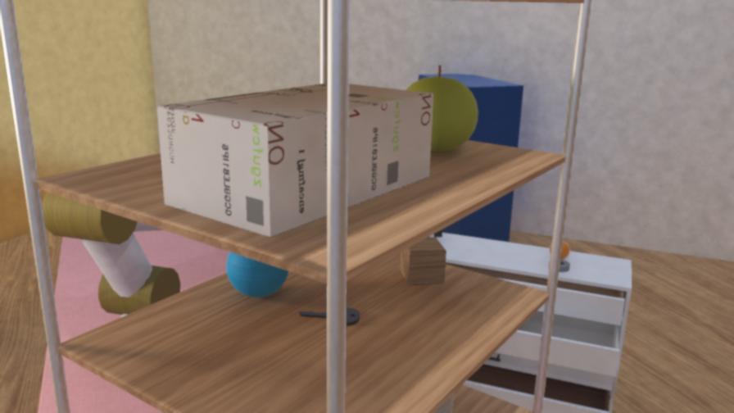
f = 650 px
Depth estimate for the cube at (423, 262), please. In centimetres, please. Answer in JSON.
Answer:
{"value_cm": 61.8}
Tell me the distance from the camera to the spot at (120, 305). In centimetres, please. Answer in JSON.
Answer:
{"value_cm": 93.9}
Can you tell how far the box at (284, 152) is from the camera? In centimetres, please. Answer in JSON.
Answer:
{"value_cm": 35.7}
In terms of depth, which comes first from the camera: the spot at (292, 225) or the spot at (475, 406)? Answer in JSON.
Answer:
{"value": "spot at (292, 225)"}
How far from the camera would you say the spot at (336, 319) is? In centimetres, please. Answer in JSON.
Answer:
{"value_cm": 31.4}
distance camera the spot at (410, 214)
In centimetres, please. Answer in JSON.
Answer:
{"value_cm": 40.7}
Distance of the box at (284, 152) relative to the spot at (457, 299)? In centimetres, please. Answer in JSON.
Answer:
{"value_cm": 29.7}
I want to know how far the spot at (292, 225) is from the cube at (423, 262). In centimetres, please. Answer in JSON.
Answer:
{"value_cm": 26.6}
